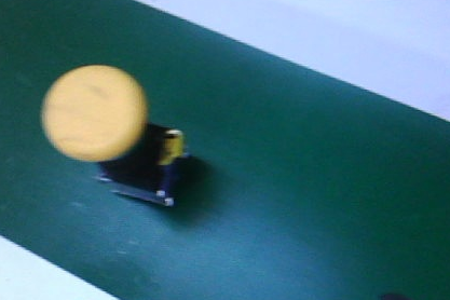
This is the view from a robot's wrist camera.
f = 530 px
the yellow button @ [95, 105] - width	37 mm
